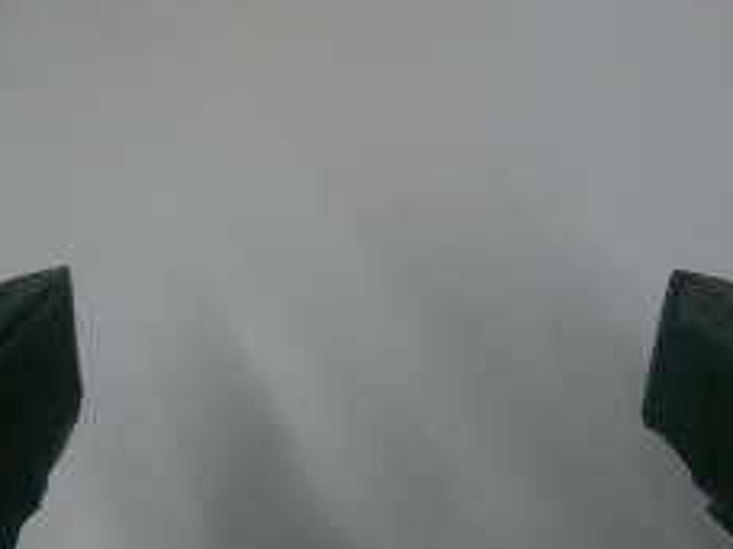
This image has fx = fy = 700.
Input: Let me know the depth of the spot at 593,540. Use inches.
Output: About 5.4 inches.
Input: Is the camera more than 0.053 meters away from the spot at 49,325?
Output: yes
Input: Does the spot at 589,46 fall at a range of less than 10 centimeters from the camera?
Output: no
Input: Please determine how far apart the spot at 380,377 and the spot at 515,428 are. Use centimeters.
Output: About 3.0 centimeters.
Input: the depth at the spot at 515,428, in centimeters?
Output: 15.0 centimeters or so.
